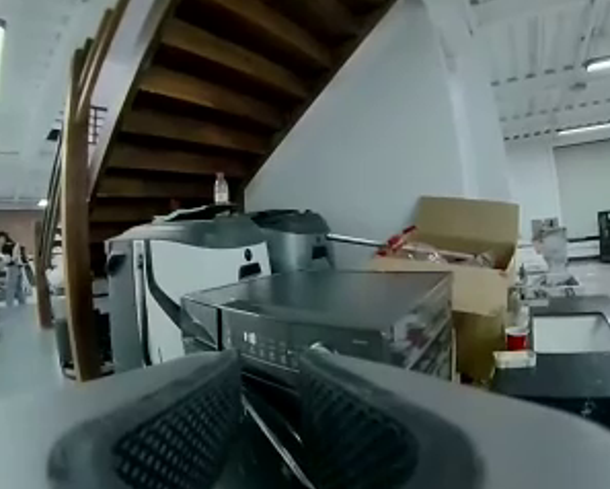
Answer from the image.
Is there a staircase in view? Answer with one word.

Yes

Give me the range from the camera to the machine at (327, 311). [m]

about 0.61 meters

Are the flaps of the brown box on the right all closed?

No, the box is open with a flap standing up.

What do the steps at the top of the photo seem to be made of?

They seem to be made of wood.

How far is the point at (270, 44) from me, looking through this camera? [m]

about 1.52 meters

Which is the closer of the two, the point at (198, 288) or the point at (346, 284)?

the point at (346, 284)

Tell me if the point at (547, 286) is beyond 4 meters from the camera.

no

